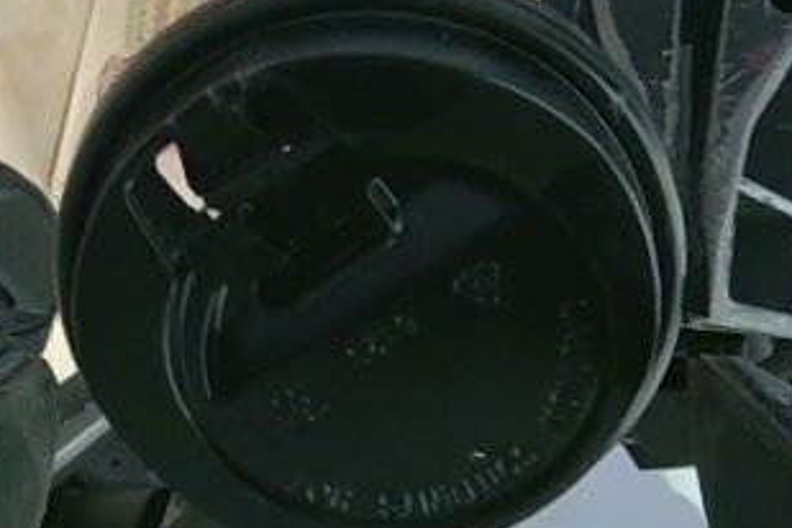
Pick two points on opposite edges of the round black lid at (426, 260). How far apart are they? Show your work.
Physical span ≈ 8.1 cm
Opposite edges: (60, 260), (677, 260)
Span in pixels = 677 - 60 = 617 px
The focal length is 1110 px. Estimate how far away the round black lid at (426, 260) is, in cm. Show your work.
Distance from the camera = focal length · physical span / span in pixels = 1110 · 8.1 / 617 = 14.6 cm
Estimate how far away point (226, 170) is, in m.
0.137
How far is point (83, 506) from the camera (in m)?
0.583
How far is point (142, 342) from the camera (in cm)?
14.7
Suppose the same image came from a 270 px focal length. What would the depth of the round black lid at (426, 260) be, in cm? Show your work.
Distance from the camera = focal length · physical span / span in pixels = 270 · 8.1 / 617 = 3.5 cm
